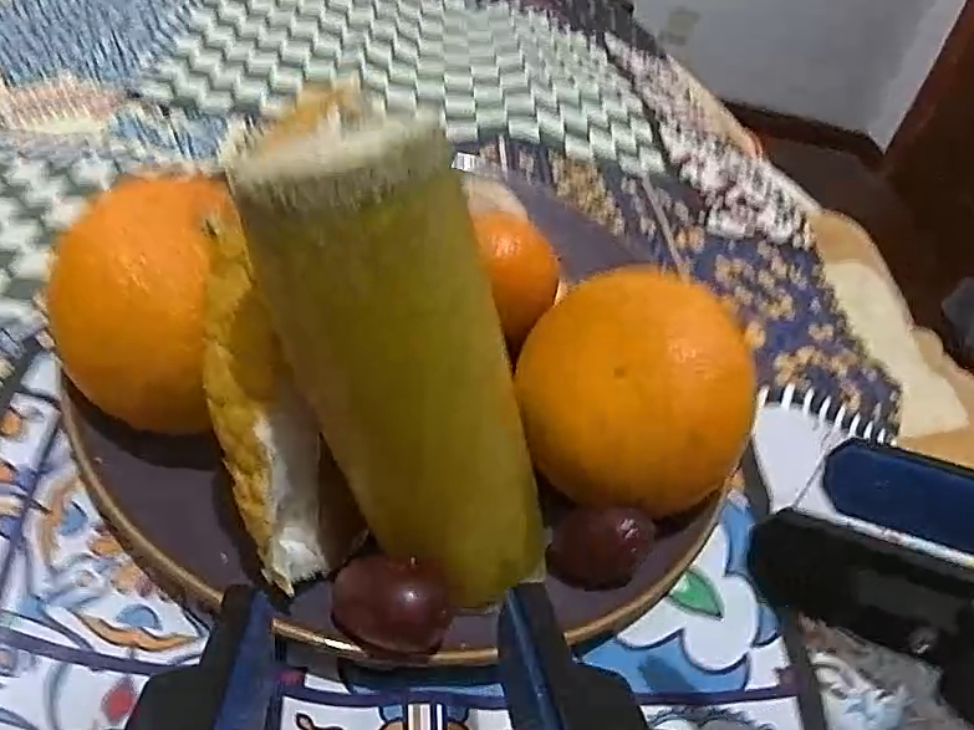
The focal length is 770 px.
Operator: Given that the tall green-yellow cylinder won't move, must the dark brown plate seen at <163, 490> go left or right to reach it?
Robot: Right
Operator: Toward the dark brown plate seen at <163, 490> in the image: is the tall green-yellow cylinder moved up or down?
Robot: Down
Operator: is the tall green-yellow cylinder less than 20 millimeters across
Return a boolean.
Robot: False
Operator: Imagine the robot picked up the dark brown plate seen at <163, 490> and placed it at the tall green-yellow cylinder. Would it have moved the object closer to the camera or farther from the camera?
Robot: Closer
